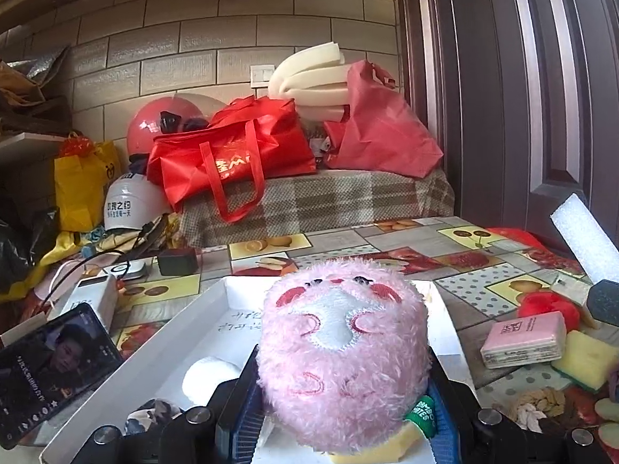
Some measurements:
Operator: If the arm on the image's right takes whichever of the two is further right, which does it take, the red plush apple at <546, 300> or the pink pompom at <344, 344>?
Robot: the red plush apple
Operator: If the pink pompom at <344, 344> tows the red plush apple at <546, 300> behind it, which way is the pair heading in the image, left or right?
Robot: left
